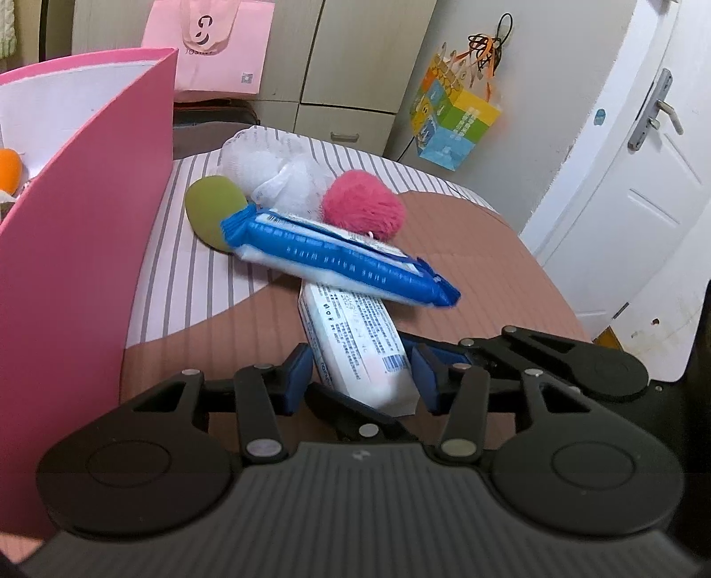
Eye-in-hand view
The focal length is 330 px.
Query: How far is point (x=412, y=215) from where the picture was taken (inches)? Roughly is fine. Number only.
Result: 12
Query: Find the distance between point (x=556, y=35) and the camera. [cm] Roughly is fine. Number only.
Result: 46
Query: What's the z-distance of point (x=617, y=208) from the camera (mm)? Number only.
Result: 630
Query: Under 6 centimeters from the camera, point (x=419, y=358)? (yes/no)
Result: No.
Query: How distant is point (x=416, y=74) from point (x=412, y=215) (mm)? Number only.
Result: 893
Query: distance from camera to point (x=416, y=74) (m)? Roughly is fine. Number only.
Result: 0.94
